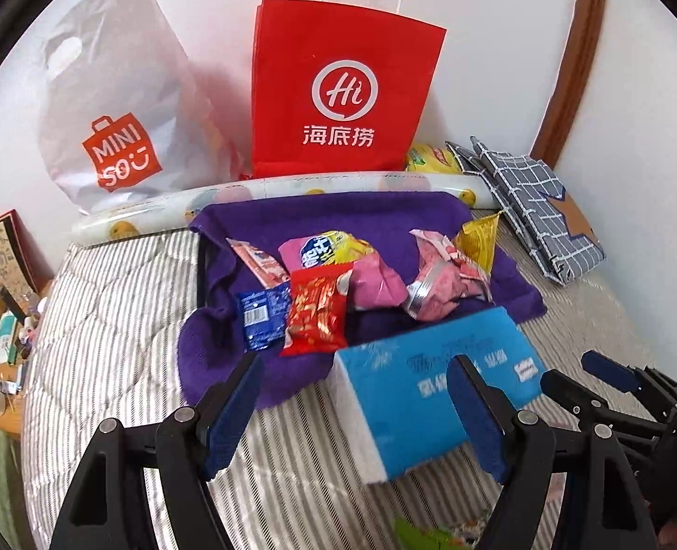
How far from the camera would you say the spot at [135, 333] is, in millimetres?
Roughly 220 millimetres.
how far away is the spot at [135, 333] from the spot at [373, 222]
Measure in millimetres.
roughly 303 millimetres
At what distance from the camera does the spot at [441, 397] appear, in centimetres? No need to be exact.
It's about 16 centimetres away.
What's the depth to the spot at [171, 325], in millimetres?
Roughly 234 millimetres from the viewpoint.
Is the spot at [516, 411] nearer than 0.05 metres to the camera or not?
nope
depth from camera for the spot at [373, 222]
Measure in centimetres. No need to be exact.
The camera is 36 centimetres from the spot at [373, 222].
